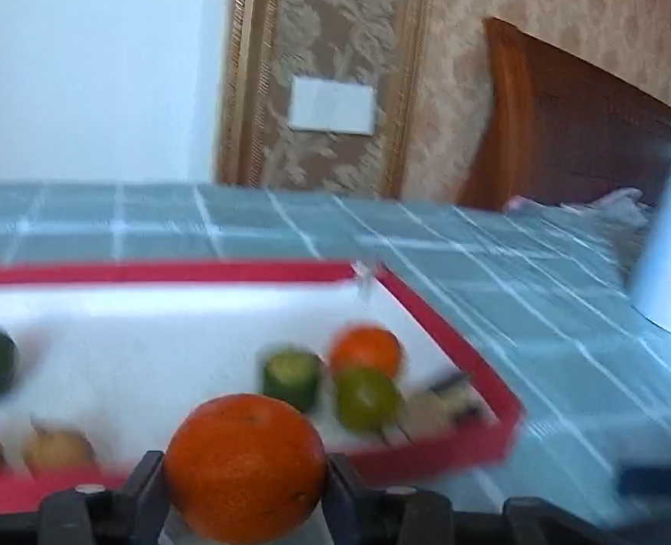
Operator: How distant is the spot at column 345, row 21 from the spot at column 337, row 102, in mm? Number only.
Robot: 147
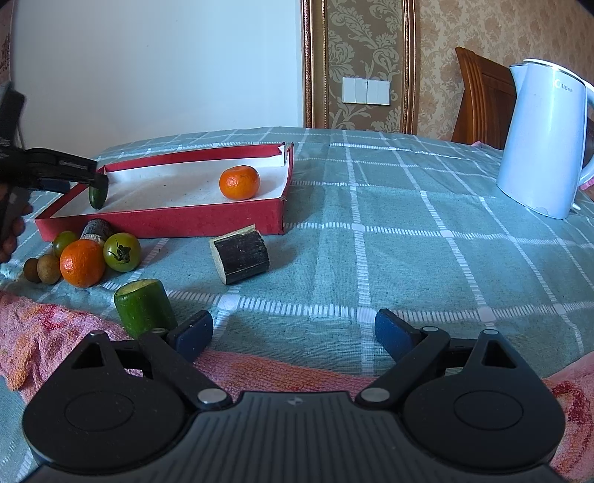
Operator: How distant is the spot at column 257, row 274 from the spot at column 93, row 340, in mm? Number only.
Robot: 134
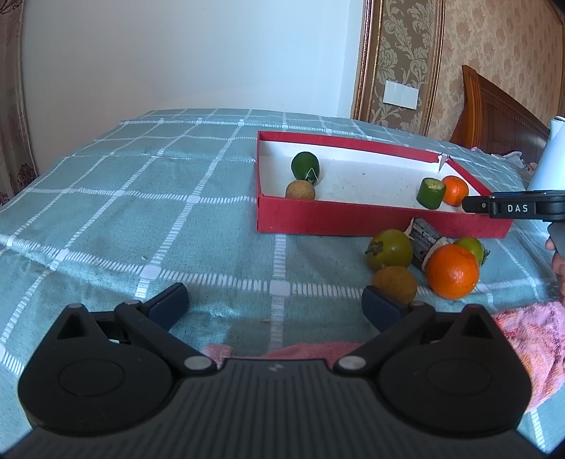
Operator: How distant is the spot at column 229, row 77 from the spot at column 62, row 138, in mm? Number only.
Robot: 643
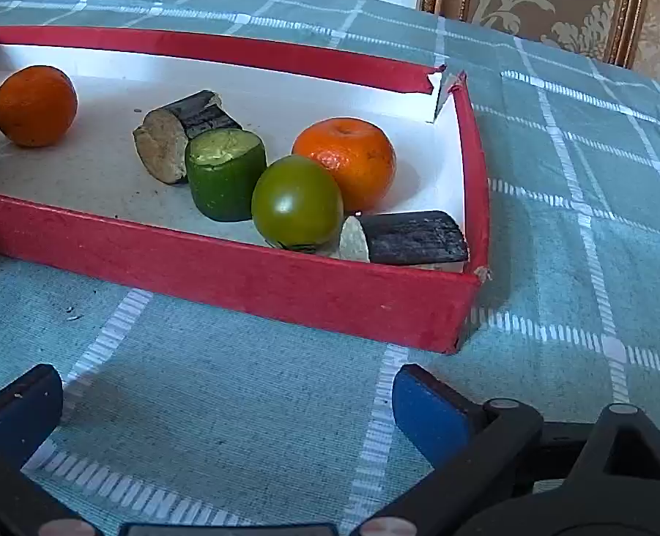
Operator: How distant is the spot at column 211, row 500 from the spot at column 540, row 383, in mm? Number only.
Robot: 115
